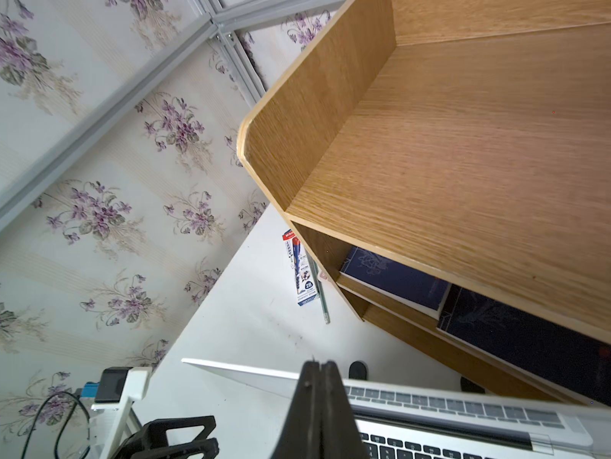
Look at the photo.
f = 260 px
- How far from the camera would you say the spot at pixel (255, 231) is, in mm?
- I'd estimate 722 mm.
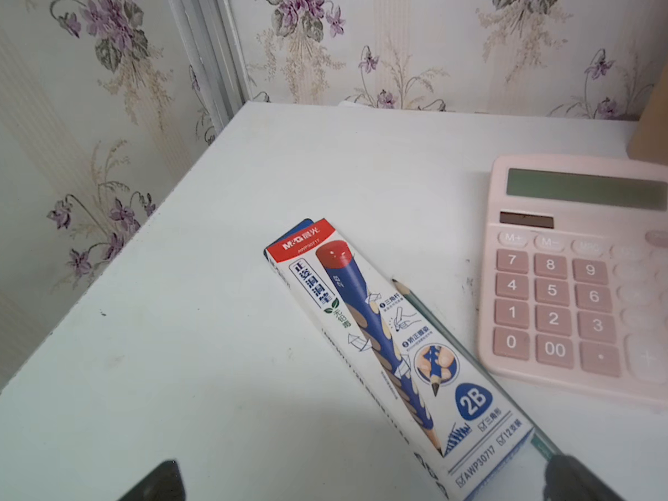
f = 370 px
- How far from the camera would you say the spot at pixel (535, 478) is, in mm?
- I'd estimate 157 mm.
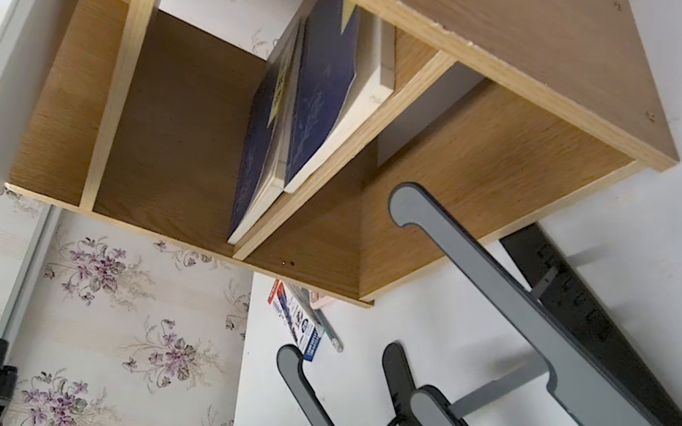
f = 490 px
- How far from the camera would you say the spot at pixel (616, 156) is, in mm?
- I'd estimate 350 mm.
